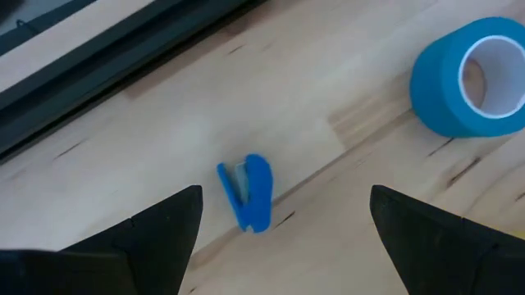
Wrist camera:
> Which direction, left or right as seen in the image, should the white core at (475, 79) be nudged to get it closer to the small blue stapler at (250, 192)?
Left.
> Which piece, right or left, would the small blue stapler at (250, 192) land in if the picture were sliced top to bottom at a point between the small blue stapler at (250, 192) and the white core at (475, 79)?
Left.
